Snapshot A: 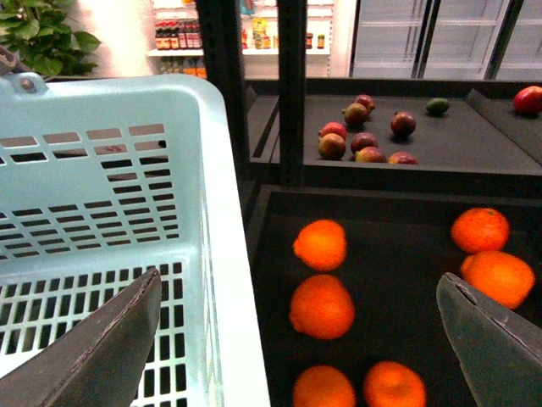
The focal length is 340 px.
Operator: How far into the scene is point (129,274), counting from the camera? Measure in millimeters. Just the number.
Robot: 340
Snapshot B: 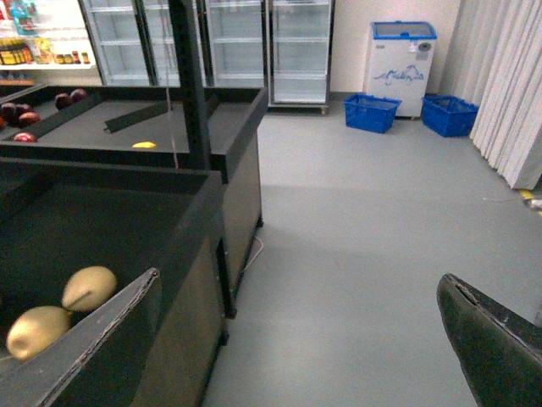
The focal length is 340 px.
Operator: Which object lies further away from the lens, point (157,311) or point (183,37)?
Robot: point (183,37)
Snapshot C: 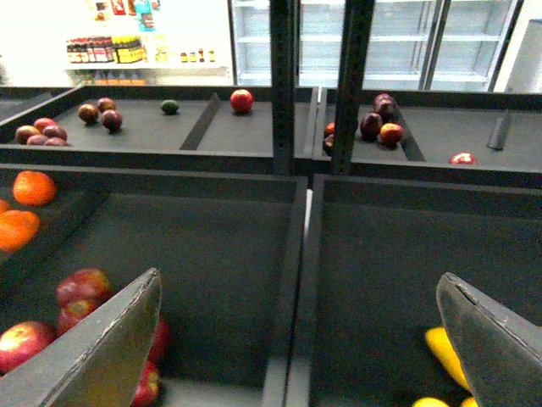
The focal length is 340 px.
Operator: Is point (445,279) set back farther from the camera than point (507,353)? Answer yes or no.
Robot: yes
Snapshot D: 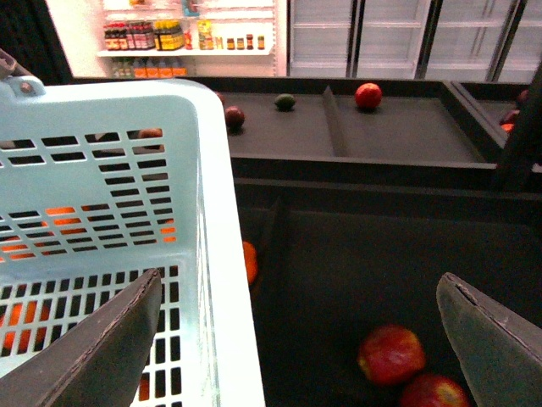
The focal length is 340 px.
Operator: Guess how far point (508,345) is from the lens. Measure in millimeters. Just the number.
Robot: 74
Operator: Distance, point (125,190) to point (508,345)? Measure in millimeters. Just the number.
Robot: 291
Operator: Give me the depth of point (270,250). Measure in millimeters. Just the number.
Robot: 595
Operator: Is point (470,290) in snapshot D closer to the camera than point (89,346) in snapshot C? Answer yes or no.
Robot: no
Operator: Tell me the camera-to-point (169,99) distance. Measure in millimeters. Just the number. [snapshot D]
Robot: 235
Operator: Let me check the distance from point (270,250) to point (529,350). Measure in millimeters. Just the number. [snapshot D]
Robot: 531
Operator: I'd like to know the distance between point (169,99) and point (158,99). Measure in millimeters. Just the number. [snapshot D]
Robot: 8
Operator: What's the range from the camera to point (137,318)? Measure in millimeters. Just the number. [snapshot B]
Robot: 84
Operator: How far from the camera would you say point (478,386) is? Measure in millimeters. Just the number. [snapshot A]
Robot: 84
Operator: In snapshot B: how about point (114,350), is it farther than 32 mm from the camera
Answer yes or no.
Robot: yes
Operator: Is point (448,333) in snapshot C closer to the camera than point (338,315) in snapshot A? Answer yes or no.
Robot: yes
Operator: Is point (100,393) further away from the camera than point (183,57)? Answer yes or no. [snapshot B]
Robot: no
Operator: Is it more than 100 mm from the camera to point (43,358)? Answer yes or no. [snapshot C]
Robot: no
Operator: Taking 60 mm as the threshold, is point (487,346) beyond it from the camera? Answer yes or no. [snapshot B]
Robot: yes
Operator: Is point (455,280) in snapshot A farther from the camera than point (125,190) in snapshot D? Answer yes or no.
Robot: no
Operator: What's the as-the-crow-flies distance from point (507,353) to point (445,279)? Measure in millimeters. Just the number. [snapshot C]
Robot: 26
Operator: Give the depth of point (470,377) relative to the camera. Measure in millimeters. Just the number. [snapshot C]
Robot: 87
